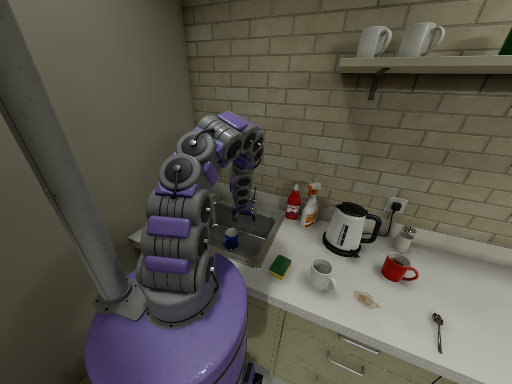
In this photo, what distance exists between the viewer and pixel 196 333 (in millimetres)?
386

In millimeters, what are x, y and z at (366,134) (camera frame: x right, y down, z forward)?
(520, -270, 876)

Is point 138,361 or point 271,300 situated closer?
point 138,361

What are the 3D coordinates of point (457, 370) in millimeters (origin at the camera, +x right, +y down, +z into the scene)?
(567, 502, 524)

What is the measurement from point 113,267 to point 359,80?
42.03 inches

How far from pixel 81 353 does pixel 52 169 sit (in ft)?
3.519

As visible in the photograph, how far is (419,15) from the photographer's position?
664 millimetres

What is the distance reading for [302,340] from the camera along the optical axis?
0.815 meters

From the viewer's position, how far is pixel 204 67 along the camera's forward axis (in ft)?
3.384

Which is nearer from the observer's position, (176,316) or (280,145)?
(176,316)

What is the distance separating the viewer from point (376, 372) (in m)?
0.719

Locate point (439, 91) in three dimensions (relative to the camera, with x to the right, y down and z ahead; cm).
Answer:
(71.4, -39.1, 72.5)

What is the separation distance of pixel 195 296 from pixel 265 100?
3.070 feet

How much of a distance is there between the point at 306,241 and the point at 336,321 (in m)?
0.383

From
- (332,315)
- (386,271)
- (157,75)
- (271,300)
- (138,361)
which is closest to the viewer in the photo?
(138,361)

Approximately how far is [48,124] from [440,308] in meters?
1.173

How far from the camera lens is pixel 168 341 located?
372 millimetres

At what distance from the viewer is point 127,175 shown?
0.872 meters

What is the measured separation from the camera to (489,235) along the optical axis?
859 millimetres

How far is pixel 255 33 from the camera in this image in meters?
0.874

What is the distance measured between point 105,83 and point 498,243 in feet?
5.986

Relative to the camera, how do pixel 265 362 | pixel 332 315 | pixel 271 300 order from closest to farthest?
pixel 332 315, pixel 271 300, pixel 265 362
